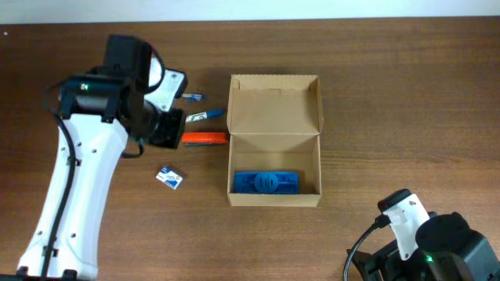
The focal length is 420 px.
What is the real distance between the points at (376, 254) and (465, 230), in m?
0.147
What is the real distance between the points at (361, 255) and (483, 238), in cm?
18.6
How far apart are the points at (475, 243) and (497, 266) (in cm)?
4.4
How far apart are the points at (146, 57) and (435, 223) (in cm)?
43.3
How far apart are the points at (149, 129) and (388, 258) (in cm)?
37.9
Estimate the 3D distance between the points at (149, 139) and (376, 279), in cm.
38.9
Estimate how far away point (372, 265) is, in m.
0.550
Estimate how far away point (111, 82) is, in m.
0.492
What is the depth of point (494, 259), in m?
0.426
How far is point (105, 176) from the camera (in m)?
0.471
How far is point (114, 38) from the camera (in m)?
0.557
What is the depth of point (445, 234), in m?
0.440
